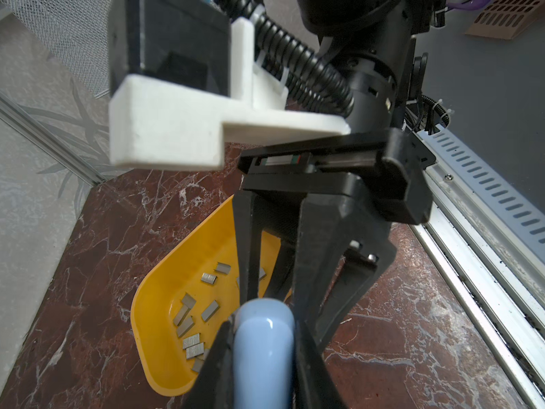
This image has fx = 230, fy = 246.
**How far is the light blue stapler seen at (264, 350) from me, looking through this camera?**
~0.082 metres.

**Determine whether the point at (105, 324) is located at a distance greater than 0.2 metres from the camera. True or false?**
True.

**Find the depth of the point at (381, 200).**
~0.104 metres.

